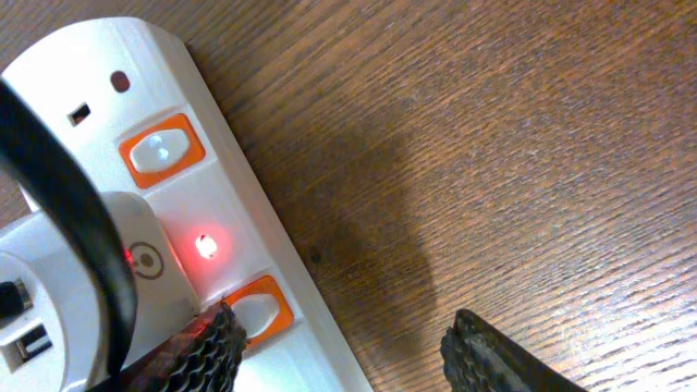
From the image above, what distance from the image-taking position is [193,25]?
12.6cm

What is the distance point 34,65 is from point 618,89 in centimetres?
17.4

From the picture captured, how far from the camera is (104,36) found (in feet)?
0.35

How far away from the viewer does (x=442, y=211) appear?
0.11m

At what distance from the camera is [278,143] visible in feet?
0.40

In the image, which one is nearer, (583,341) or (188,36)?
(583,341)

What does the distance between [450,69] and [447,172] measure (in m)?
0.03

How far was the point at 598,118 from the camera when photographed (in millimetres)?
98

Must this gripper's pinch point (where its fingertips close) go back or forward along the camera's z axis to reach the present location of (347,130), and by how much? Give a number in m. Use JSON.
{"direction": "forward", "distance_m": 0.020}

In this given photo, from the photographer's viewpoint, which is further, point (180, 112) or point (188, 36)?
point (188, 36)

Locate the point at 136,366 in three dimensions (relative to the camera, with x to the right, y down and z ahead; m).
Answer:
(-0.036, 0.030, 0.061)

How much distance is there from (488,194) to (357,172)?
4.1 centimetres

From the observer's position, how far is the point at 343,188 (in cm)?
11.6

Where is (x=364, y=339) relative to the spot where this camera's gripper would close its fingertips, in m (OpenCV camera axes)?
(0.006, 0.013, 0.023)

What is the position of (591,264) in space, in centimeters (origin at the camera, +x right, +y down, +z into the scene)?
(7.1, 2.0, 10.1)

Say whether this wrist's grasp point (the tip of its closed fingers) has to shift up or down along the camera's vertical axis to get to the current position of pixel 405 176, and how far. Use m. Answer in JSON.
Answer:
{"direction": "up", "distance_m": 0.041}

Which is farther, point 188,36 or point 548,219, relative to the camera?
point 188,36

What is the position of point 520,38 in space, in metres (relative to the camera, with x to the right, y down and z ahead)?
(0.050, -0.045, 0.101)

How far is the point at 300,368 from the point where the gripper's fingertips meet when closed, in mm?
19

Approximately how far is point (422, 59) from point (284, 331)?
0.09 meters

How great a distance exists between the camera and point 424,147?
0.11 metres

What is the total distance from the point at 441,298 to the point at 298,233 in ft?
0.17

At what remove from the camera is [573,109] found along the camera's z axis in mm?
99

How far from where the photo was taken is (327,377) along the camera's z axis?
0.10 metres

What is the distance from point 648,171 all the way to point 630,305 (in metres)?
0.04
